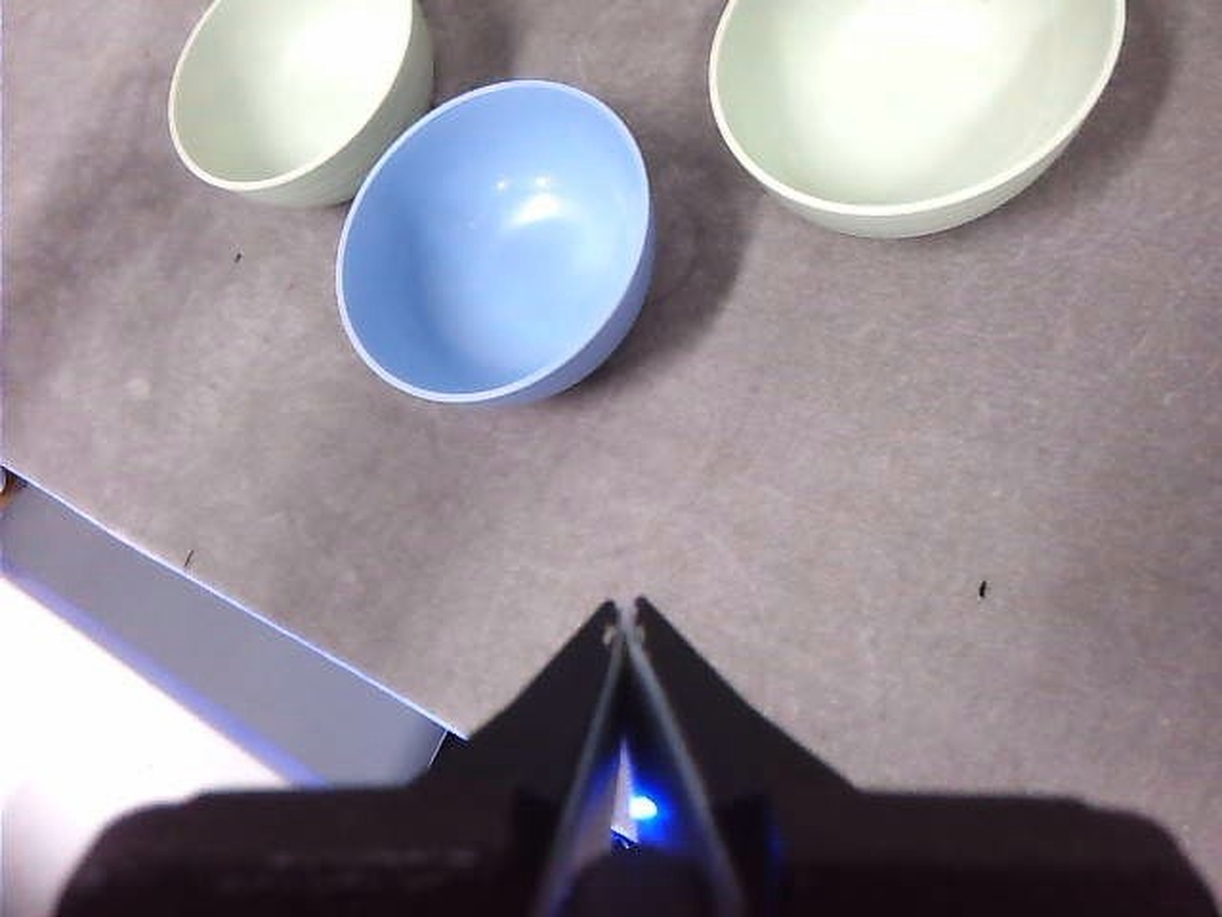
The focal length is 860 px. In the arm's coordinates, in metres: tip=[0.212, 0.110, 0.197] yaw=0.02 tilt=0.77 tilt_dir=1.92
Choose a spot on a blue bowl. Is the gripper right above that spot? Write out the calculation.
Blue bowl: pixel (495, 241)
Where the gripper would land: (784, 708)
Error right in the picture ~ -0.118 m
Error up in the picture ~ 0.205 m
Picture right, in the arm's axes = (cos(yaw), sin(yaw)) = (cos(0.02), sin(0.02)) = (1.000, 0.020)
Picture up, in the arm's axes = (-sin(yaw), cos(yaw)) = (-0.020, 1.000)
Move = error right * picture right + error up * picture up = -0.118 * (1.000, 0.020) + 0.205 * (-0.020, 1.000) = (-0.122, 0.203) m
New position = tip + move = (0.212, 0.110) + (-0.122, 0.203) = (0.090, 0.313) m
Distance to move = sqrt((-0.122)**2 + 0.203**2) = 0.237 m
Lined up (within 0.02 m)? 0.237 >= 0.02, so no
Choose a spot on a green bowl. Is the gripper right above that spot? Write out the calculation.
Green bowl: pixel (917, 102)
Where the gripper would land: (784, 708)
Error right in the picture ~ 0.069 m
Error up in the picture ~ 0.234 m
Picture right, in the arm's axes = (cos(yaw), sin(yaw)) = (cos(0.02), sin(0.02)) = (1.000, 0.020)
Picture up, in the arm's axes = (-sin(yaw), cos(yaw)) = (-0.020, 1.000)
Move = error right * picture right + error up * picture up = 0.069 * (1.000, 0.020) + 0.234 * (-0.020, 1.000) = (0.064, 0.235) m
New position = tip + move = (0.212, 0.110) + (0.064, 0.235) = (0.276, 0.345) m
Distance to move = sqrt(0.064**2 + 0.235**2) = 0.244 m
Lined up (within 0.02 m)? 0.244 >= 0.02, so no
